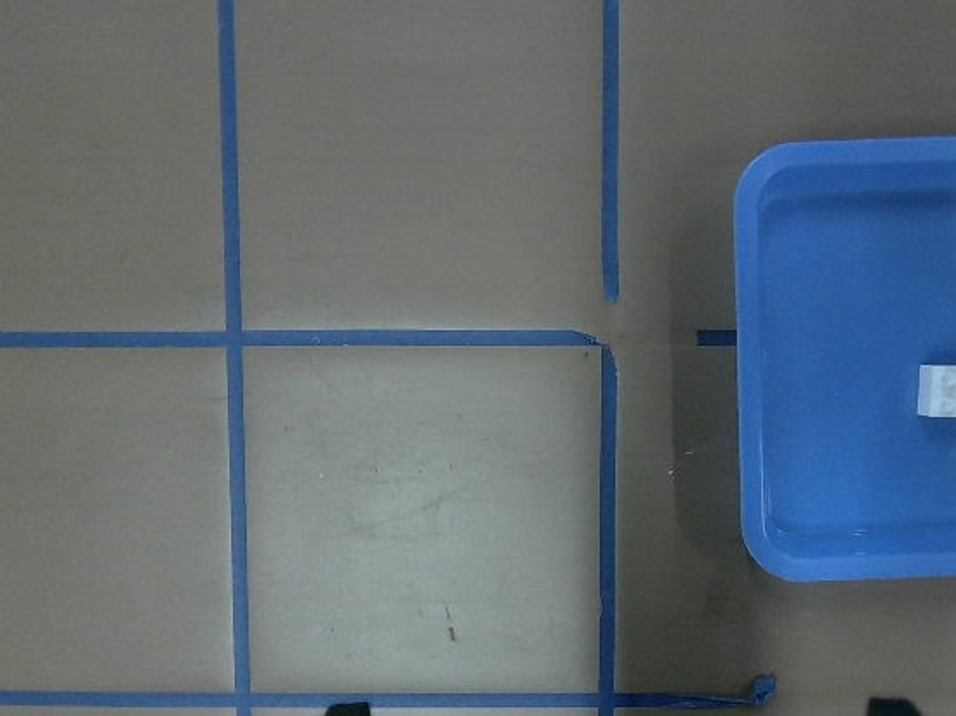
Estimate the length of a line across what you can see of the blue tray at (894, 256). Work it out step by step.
Actual span ≈ 26.4 cm
Opposite edges: (922, 140), (933, 574)
Span in the image = √((933 - 922)² + (574 - 140)²) = 434 px
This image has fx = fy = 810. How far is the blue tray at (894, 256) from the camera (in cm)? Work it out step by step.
Distance = focal length · actual span / span in the image = 810 · 26.4 / 434 = 49.3 cm
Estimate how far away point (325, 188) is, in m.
0.515
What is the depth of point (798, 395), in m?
0.521
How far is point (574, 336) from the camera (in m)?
0.521
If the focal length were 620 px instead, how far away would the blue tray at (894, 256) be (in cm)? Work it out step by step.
Distance = focal length · actual span / span in the image = 620 · 26.4 / 434 = 37.7 cm
